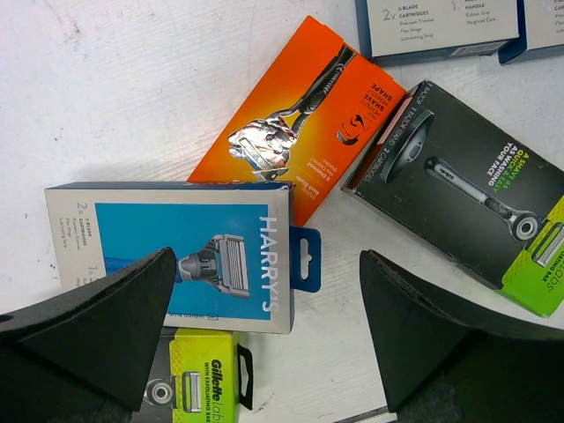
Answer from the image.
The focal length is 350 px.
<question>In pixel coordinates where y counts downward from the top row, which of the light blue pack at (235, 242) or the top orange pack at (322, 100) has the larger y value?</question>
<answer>The light blue pack.</answer>
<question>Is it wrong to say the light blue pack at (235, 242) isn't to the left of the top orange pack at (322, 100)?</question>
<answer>Yes.</answer>
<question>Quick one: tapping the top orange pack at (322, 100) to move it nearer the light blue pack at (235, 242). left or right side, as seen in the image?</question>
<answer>Right.</answer>
